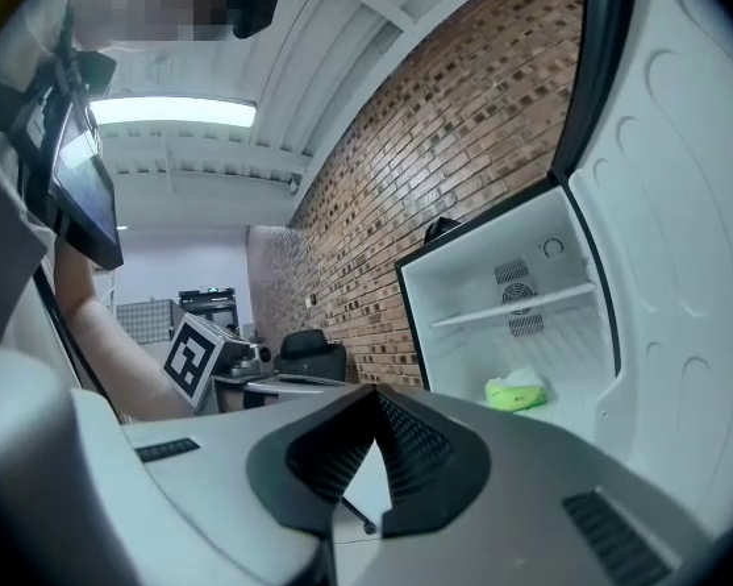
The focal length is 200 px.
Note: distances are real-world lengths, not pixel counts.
pixel (323, 177) to pixel (541, 378) dist - 177.7 cm
pixel (541, 378) observed depth - 36.6 cm
point-to-point distance pixel (446, 340)–pixel (429, 116) - 92.3 cm
closer to viewer pixel (316, 111) vs pixel (429, 116) - pixel (429, 116)
distance from camera to pixel (327, 285) - 151.7 cm
pixel (446, 340) range from camera - 48.2 cm
pixel (250, 374) vs pixel (323, 177) farther - pixel (323, 177)
estimated 3D distance, pixel (327, 285) to pixel (316, 111) - 148.6 cm
